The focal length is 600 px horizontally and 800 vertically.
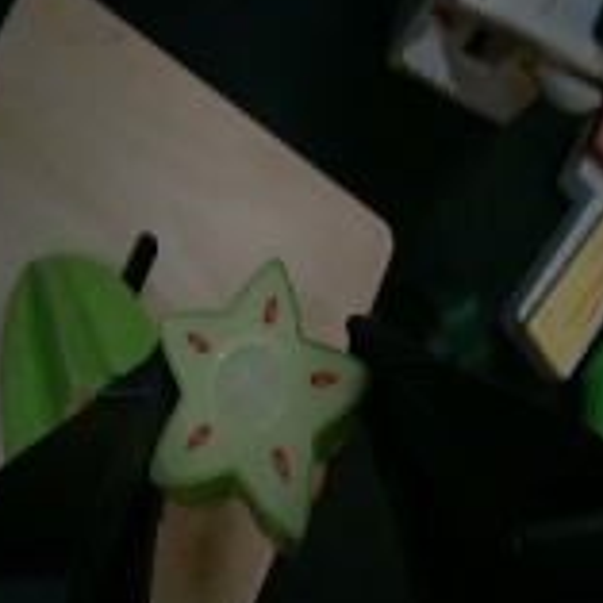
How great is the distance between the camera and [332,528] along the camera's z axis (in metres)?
0.30

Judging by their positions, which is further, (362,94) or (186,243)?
(362,94)

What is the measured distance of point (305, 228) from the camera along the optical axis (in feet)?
0.71

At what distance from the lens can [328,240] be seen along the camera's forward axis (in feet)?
0.72

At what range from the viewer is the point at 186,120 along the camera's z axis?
0.21m

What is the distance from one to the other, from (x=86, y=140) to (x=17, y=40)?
1.50 inches

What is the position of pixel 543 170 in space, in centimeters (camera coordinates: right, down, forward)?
(12.7, -5.2, 32.4)

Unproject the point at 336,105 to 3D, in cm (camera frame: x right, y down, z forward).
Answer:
(1.8, -7.6, 30.9)

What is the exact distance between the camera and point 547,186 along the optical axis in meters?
0.32

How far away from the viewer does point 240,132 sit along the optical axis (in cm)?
21.4

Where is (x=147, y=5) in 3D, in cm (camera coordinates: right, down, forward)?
(-7.8, -11.3, 29.7)

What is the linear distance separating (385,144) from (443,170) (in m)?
0.03

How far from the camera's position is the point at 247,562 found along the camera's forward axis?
0.21m

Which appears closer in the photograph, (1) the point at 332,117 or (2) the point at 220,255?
(2) the point at 220,255

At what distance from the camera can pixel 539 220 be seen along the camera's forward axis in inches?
12.71

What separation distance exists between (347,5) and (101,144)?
159 millimetres

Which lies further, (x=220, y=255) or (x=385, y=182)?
(x=385, y=182)

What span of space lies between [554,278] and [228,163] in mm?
178

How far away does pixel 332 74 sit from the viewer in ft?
1.02

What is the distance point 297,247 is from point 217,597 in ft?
0.31

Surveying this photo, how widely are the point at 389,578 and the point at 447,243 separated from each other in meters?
0.13
